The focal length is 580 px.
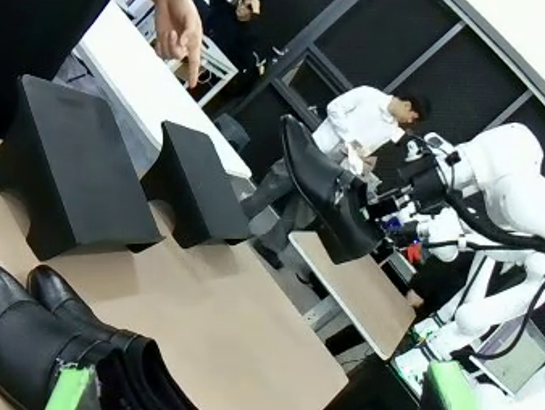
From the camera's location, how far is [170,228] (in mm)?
1064

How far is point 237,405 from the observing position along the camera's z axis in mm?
810

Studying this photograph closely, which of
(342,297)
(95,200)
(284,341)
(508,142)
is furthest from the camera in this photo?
(342,297)

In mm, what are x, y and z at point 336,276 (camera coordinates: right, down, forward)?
(249, 279, 2261)

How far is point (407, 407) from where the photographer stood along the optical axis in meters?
1.967

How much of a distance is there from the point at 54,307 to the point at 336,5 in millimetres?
4664

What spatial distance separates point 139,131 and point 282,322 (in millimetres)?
585

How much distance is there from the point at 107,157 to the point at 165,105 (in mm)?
822

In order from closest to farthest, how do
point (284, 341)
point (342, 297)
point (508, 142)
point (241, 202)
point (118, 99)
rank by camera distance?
point (508, 142) → point (284, 341) → point (241, 202) → point (118, 99) → point (342, 297)

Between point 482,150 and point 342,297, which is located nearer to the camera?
point 482,150

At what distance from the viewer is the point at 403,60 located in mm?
4625

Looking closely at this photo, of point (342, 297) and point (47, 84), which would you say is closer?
point (47, 84)

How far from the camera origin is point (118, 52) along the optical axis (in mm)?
1647

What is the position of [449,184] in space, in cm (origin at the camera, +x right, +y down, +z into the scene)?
(29.7, -3.4, 95.3)

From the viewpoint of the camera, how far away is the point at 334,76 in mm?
4800

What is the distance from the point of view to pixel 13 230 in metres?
0.682

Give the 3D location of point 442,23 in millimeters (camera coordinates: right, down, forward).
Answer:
(1390, -1485, 4497)

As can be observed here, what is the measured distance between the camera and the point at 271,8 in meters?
5.062

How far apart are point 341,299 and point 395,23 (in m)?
3.244

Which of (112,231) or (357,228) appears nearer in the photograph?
(112,231)

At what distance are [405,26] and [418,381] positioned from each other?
11.226ft

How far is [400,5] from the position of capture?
463.0 centimetres

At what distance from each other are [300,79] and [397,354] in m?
3.264
